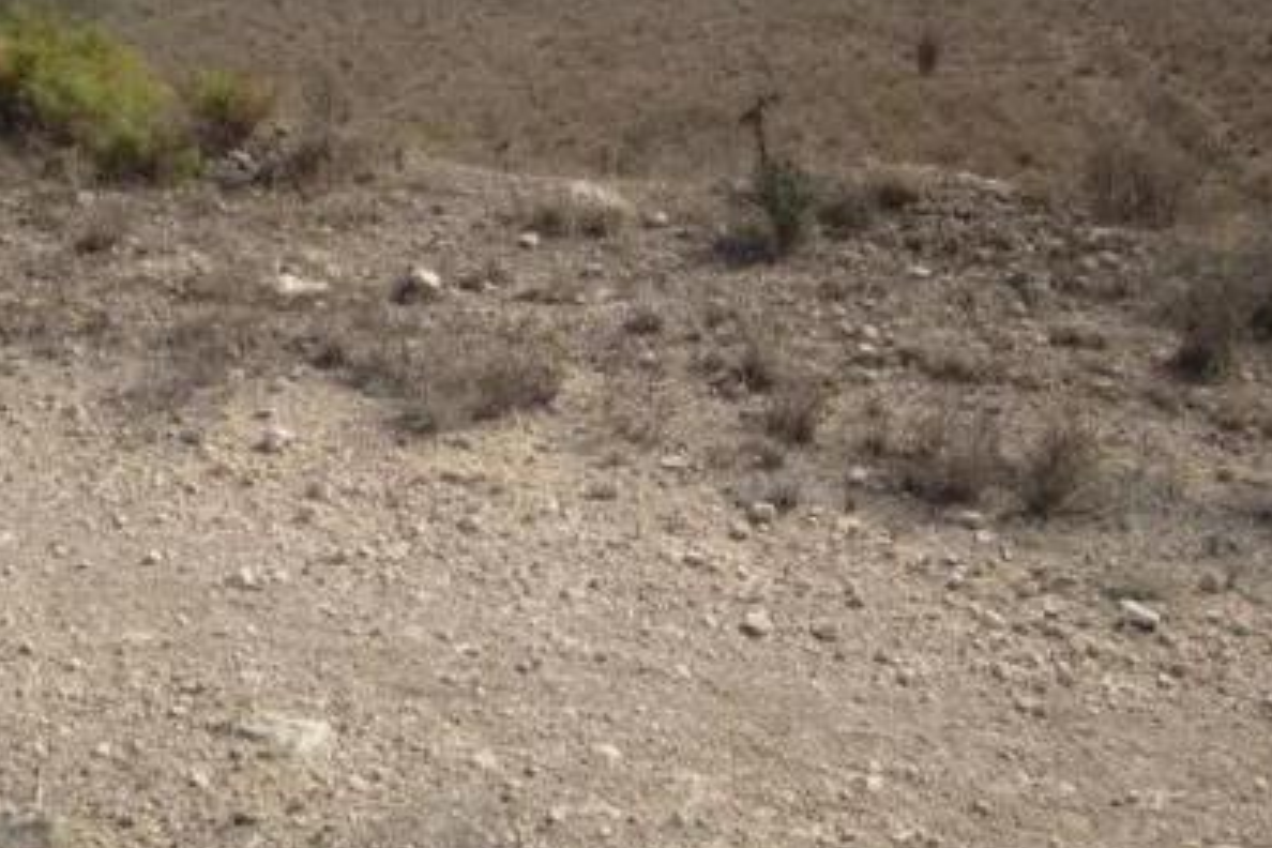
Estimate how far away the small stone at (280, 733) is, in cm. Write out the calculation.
Edge pixels: (236, 725), (334, 744)
Physical size ~ 27.6 cm
Size in the image = sqrt((334 - 236)**2 + (744 - 725)**2) = 100 px
Focal length ~ 1480 px
Distance from the camera = focal length * physical size / size in the image = 1480 * 27.6 / 100 = 408.5 cm
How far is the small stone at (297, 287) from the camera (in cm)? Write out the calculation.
Edge pixels: (272, 287), (330, 287)
Physical size ~ 31.8 cm
Size in the image = 330 - 272 = 58 px
Distance from the camera = focal length * physical size / size in the image = 1480 * 31.8 / 58 = 811.4 cm
